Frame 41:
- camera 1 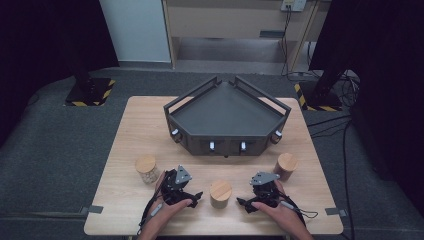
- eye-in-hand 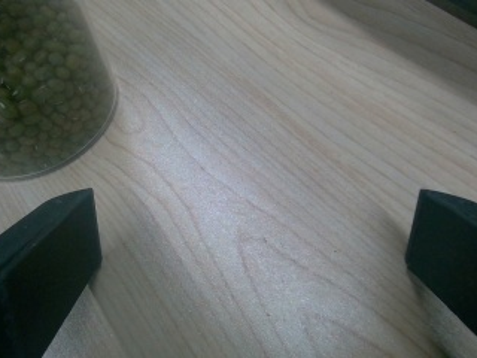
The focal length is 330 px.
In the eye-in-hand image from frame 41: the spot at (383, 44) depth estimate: 14.5 cm
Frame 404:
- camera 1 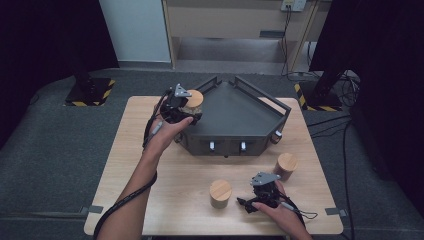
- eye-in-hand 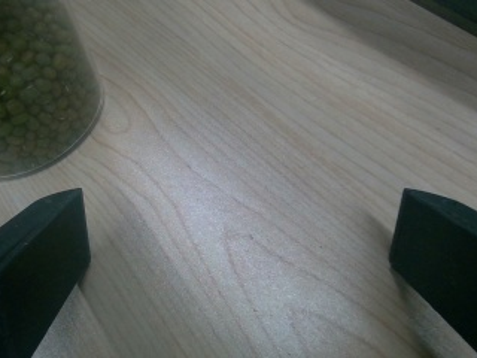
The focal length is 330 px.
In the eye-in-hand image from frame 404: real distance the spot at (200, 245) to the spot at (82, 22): 12.1 cm
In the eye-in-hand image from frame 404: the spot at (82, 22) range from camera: 14.6 cm
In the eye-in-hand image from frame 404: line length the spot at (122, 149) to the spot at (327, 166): 7.3 cm
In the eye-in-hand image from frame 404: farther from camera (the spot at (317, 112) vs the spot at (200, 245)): The spot at (317, 112)
